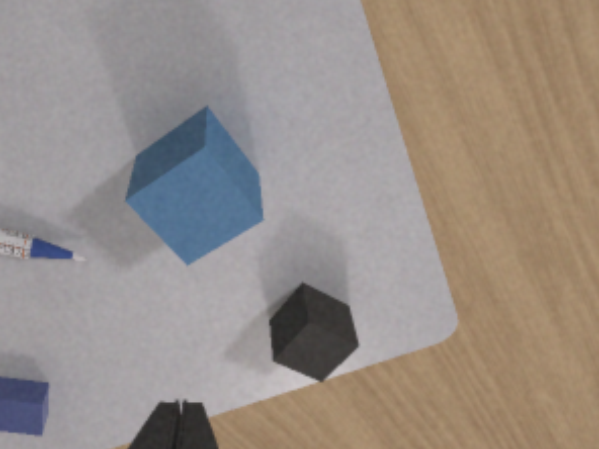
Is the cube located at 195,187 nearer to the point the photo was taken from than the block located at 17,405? yes
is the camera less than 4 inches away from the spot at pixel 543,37 no
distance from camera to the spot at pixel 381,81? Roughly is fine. 9 inches
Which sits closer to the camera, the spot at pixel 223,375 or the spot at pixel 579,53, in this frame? the spot at pixel 579,53
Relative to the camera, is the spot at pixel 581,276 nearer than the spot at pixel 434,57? no
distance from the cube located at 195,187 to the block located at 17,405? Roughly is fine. 7 inches
